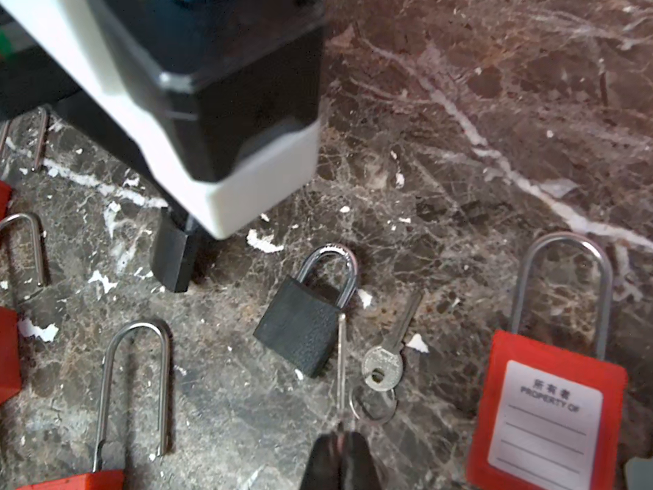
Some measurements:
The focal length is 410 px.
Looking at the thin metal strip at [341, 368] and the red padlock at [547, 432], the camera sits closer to the red padlock.
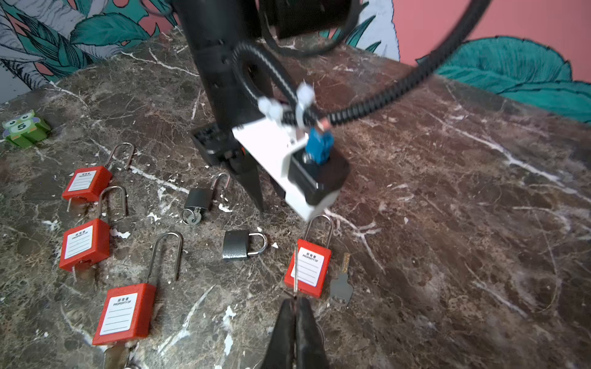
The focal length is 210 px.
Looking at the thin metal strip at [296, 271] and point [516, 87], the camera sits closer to the thin metal strip at [296, 271].
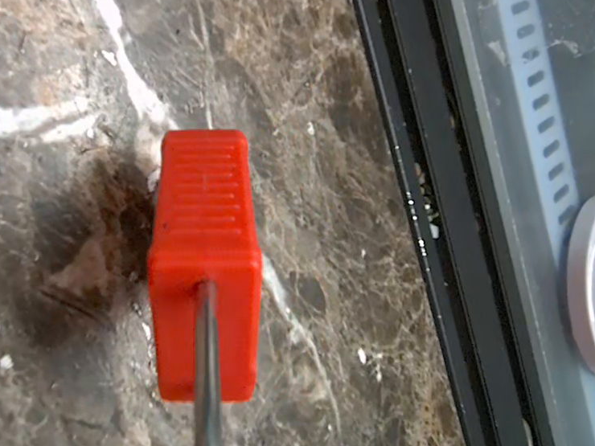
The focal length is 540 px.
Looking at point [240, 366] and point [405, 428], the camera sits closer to point [240, 366].
